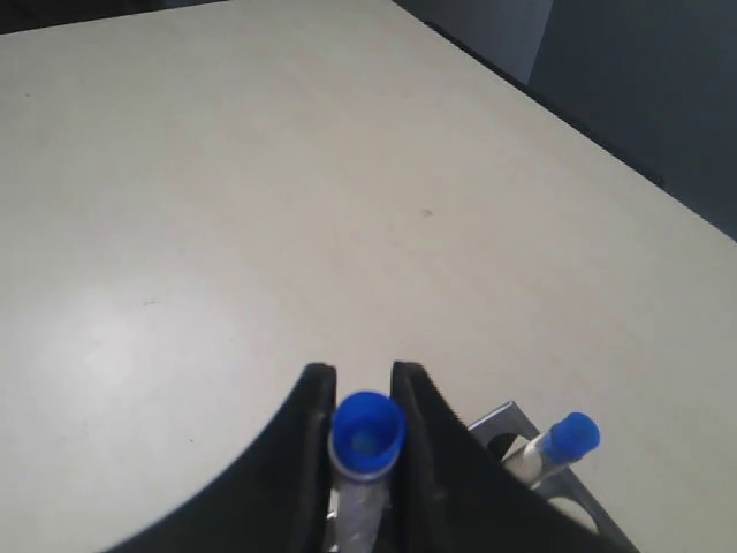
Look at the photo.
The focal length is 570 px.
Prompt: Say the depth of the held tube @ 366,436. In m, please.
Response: 0.106 m

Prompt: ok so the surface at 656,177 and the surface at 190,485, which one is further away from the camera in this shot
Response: the surface at 656,177

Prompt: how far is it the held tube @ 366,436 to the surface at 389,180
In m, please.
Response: 0.359 m

